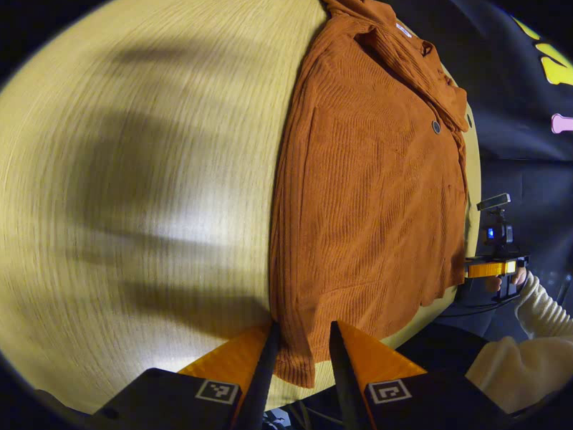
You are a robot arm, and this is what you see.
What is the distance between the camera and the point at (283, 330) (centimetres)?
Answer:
About 11.1cm
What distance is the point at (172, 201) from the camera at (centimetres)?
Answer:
About 9.5cm
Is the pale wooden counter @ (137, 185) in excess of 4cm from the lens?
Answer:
Yes
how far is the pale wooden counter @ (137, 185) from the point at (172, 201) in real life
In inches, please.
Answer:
About 0.8in
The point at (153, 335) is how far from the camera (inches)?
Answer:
About 3.5in
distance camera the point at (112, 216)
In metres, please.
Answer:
About 0.079m
